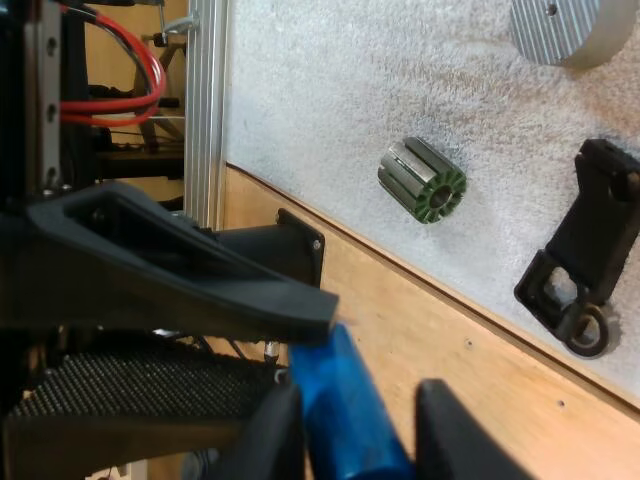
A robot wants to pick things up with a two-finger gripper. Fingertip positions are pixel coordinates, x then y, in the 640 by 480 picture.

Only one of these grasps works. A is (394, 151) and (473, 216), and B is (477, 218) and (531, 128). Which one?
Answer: A

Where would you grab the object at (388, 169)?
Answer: [[398, 133], [457, 243]]

